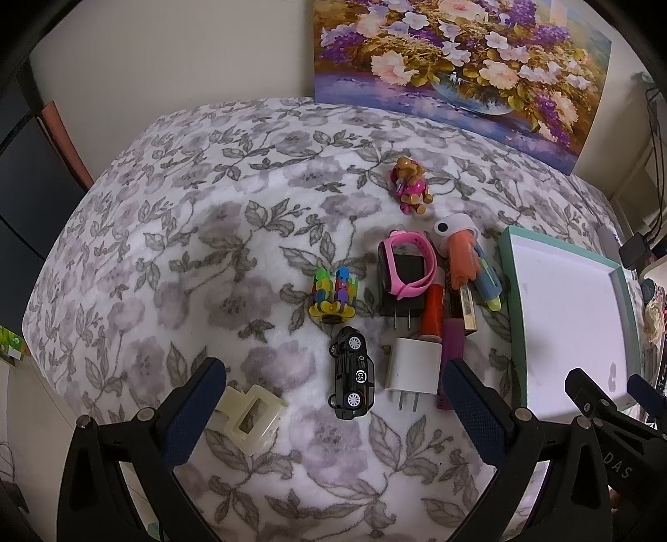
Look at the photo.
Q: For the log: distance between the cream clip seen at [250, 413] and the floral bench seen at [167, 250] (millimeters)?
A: 226 millimeters
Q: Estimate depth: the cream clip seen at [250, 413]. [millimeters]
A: 179 millimeters
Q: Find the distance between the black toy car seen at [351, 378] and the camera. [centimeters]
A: 18.1 centimeters
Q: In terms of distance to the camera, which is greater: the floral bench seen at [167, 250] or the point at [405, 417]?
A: the floral bench seen at [167, 250]
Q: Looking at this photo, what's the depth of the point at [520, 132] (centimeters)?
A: 34.1 centimeters
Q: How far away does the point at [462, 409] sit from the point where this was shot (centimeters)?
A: 8.5 centimeters
